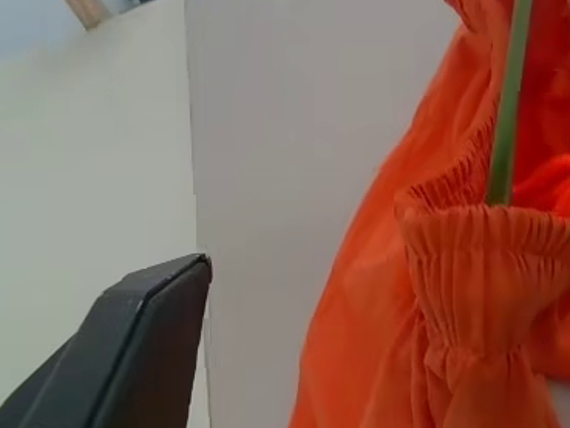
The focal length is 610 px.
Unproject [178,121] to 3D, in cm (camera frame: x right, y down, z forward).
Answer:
(-9.6, -8.4, 56.9)

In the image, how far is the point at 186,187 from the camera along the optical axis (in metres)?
0.509

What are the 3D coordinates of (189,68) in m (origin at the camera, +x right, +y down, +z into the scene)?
(-0.093, -0.142, 0.614)

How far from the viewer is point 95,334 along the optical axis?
0.073 metres

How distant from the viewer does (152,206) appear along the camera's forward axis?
513 millimetres

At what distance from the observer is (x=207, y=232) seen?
18.37 inches

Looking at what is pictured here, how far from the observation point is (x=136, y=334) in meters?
0.073

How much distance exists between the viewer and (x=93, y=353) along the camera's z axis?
0.230 feet

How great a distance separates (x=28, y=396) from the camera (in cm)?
6.6

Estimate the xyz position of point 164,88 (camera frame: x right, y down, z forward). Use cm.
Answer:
(-11.6, -12.1, 61.1)

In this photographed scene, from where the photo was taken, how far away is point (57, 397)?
6.5cm

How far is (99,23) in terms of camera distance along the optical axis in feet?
2.449
